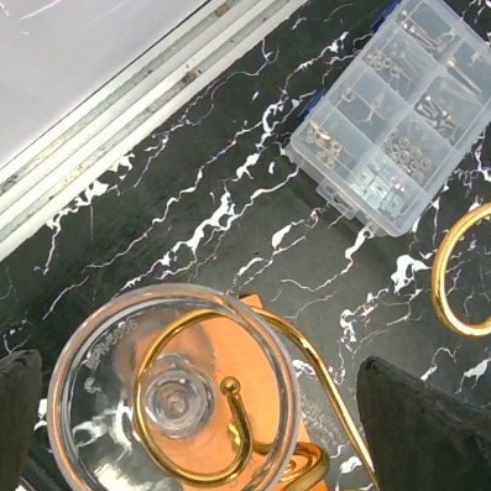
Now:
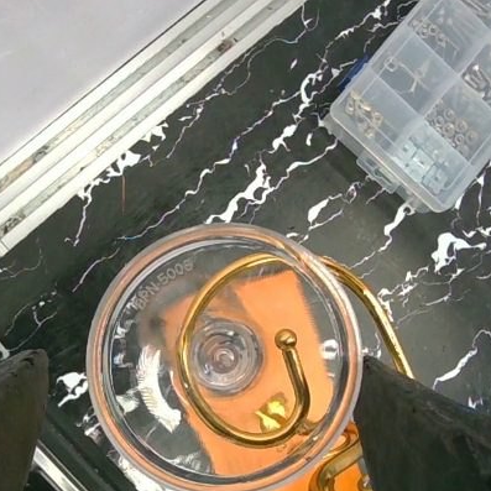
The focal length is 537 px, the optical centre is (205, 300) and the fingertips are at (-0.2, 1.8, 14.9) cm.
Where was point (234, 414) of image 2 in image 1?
[184, 456]
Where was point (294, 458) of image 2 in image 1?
out of view
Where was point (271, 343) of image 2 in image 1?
[218, 389]
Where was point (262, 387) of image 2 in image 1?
[212, 429]
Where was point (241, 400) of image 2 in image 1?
[191, 442]
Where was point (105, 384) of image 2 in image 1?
[63, 428]
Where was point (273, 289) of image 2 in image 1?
[225, 333]
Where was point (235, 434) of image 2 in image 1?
[185, 475]
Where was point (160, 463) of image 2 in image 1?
out of view
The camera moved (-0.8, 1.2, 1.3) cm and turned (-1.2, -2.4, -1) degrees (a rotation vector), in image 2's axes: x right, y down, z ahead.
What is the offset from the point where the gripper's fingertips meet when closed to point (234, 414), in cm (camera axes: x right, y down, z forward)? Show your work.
In image 1: (184, 456)
Lens distortion: small
With the camera's turn undone = (184, 456) rotated by (1.2, 2.4, 1) degrees = (204, 444)
Shift in x = 204 - 234 = -30 px
Pixels from centre = 204 - 205 = -1 px
Depth = (focal length × move right - pixels from centre × move ahead) / shift = (537 × (-0.8) - (-1) × 1.3) / (-30) = (-429.6 - (-1.3)) / (-30) = -428.3 / (-30) = 14.3 cm
Right of the camera = (x - centre x) × depth / focal length = (234 - 205) × 14.3 / 537 = 0.8 cm
Down from the camera = (y - centre y) × depth / focal length = (414 - 300) × 14.3 / 537 = 3.0 cm
Offset = (right, down, depth) - fingertips = (0.8, 3.0, 14.3) - (-0.2, 1.8, 14.9) = (1.0, 1.2, -0.6) cm
Between the fingers? yes
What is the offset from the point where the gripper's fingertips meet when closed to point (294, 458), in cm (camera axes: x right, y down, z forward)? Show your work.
In image 1: out of view, so can't triangulate
Estimated depth ≈ 13.7 cm
Right of the camera = (x - centre x) × depth / focal length = (294 - 205) × 13.7 / 537 = 2.3 cm
Down from the camera = (y - centre y) × depth / focal length = (458 - 300) × 13.7 / 537 = 4.0 cm
Offset = (right, down, depth) - fingertips = (2.3, 4.0, 13.7) - (-0.2, 1.8, 14.9) = (2.5, 2.2, -1.2) cm
Between the fingers? maybe
